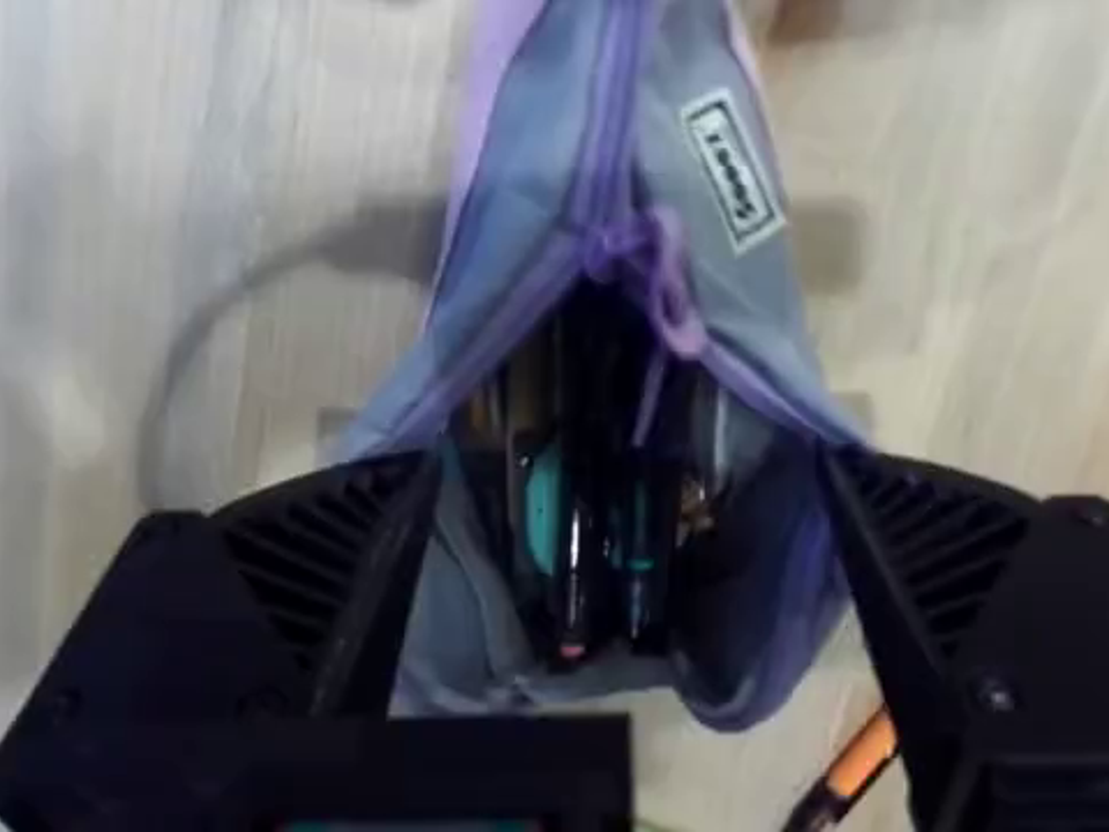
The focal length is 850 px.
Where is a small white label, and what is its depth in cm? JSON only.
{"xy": [733, 169], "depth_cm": 21.2}
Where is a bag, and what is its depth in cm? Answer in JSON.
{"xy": [615, 195], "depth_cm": 20.2}
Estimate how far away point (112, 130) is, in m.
0.245
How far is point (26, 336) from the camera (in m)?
0.257
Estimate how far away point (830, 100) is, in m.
0.260
